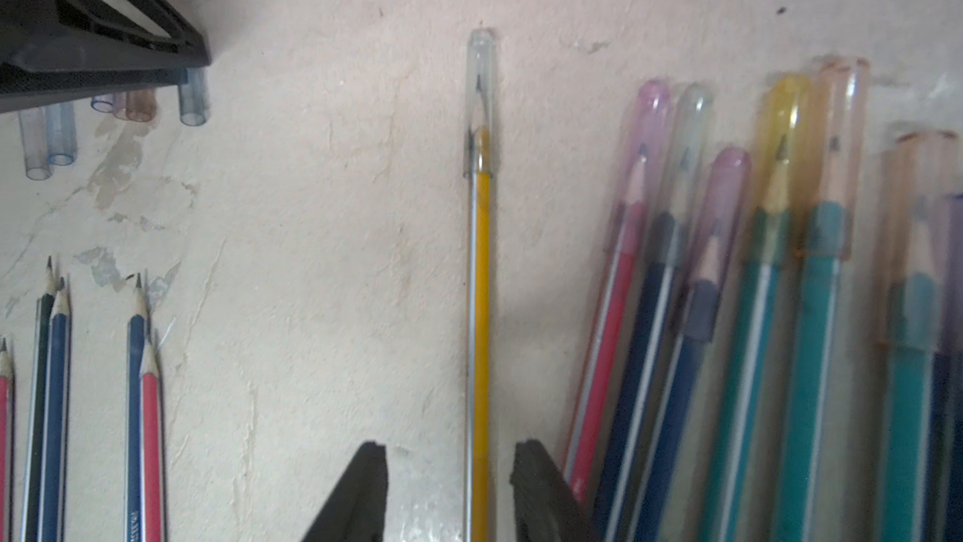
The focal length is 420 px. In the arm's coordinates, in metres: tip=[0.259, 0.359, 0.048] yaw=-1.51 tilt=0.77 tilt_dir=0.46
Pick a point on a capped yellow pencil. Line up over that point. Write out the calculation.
Capped yellow pencil: at (481, 350)
Going straight down, the gripper lands at: (487, 446)
Gap right in the picture ~ 0.000 m
Gap up in the picture ~ 0.025 m
Picture right, in the arm's axes = (cos(yaw), sin(yaw)) = (cos(-1.51), sin(-1.51)) = (0.061, -0.998)
Picture up, in the arm's axes = (-sin(yaw), cos(yaw)) = (0.998, 0.061)
Move = gap right * picture right + gap up * picture up = 0.000 * (0.061, -0.998) + 0.025 * (0.998, 0.061) = (0.025, 0.002) m
Target = tip + move = (0.259, 0.359) + (0.025, 0.002) = (0.284, 0.361) m
Distance to move = sqrt(0.025**2 + 0.002**2) = 0.025 m
Lined up already (within 0.02 m)? 0.025 >= 0.02, so no
